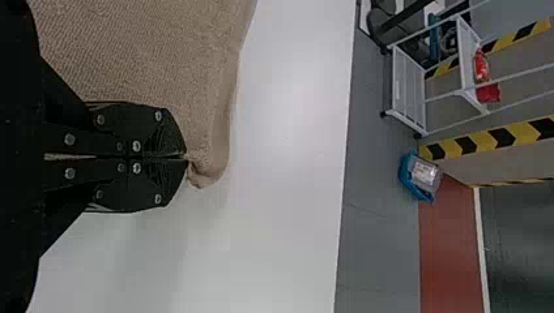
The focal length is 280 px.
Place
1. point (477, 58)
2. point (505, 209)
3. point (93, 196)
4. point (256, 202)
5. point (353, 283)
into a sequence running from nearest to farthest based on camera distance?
point (93, 196) → point (256, 202) → point (353, 283) → point (477, 58) → point (505, 209)

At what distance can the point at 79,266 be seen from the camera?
0.586 ft

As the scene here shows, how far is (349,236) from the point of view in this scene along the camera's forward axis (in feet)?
4.788

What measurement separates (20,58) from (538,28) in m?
2.295

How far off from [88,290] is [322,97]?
0.914ft

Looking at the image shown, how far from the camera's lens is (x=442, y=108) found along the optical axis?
1916 millimetres

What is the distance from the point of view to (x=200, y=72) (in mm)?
247

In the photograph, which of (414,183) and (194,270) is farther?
(414,183)

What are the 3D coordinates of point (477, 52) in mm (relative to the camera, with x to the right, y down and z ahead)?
(1136, -595, 1626)

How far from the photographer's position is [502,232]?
8.501 feet

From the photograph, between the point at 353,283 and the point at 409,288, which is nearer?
the point at 353,283

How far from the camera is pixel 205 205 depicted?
233 millimetres

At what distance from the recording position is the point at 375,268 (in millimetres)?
1520

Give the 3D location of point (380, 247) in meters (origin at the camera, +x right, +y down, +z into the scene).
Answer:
(0.557, 0.515, 1.580)

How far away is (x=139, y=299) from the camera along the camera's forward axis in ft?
0.632

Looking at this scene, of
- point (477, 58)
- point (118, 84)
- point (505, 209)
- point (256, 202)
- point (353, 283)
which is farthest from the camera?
point (505, 209)

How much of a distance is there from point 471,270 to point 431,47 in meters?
1.711

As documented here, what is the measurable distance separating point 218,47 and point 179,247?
0.178m

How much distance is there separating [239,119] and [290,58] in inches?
4.17

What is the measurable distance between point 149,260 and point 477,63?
194.0 cm

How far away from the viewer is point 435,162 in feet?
6.519

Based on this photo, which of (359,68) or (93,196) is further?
(359,68)

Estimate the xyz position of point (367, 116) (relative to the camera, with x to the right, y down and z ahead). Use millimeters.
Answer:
(538, -240, 1762)
